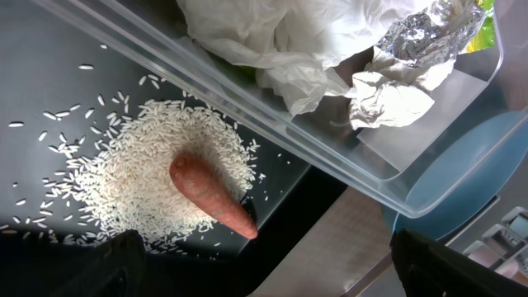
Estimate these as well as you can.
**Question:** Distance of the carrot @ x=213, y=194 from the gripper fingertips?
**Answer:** 104 mm in a straight line.

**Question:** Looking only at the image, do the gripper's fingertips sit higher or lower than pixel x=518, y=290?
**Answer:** In the image, the gripper's fingertips appear higher than pixel x=518, y=290.

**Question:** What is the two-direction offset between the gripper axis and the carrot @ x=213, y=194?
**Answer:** Go 37 mm to the left and 42 mm down.

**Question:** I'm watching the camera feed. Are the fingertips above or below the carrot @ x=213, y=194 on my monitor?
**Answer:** In the image, the fingertips are below the carrot @ x=213, y=194.

